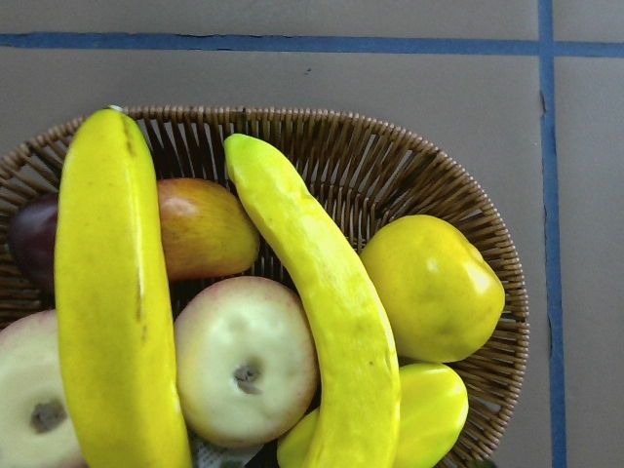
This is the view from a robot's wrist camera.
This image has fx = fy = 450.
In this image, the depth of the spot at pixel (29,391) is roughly 187 millimeters.
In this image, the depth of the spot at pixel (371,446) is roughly 188 millimeters.
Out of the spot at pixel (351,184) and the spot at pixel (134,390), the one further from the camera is the spot at pixel (351,184).
